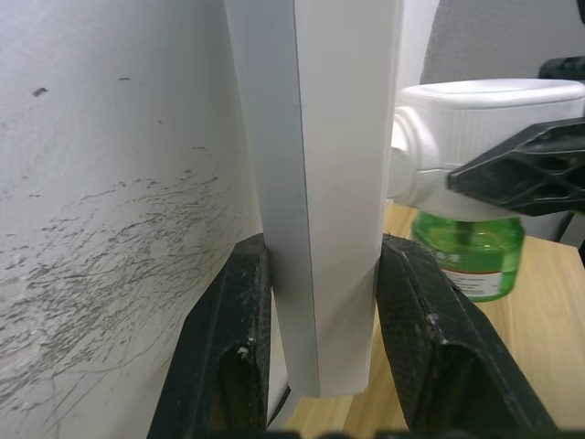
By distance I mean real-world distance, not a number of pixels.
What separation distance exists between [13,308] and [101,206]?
0.103 ft

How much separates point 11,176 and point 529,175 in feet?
0.421

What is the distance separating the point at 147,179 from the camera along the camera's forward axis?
111 millimetres

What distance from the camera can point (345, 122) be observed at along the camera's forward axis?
0.069 meters

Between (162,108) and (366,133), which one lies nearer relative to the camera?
(366,133)

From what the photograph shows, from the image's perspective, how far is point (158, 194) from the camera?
11.7 cm

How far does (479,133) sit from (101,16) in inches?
4.07

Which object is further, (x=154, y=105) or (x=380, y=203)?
(x=154, y=105)

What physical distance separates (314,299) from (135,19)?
0.285 feet

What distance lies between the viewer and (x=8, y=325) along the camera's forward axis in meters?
0.084

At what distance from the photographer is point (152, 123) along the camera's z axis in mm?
107

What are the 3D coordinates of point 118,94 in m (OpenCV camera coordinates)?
(-0.047, -0.033, 0.095)

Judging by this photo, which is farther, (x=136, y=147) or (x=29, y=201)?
(x=136, y=147)

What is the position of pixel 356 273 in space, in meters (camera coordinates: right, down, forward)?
(0.015, 0.013, 0.084)

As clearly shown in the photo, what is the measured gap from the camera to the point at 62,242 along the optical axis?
9.1 centimetres

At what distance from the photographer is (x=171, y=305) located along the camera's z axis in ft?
0.457

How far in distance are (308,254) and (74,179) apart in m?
0.061

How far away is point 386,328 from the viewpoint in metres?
0.081

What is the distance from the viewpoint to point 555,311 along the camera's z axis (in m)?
0.412

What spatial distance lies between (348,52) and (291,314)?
0.205 ft

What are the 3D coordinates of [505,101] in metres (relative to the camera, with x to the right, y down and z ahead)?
(0.058, -0.033, 0.099)
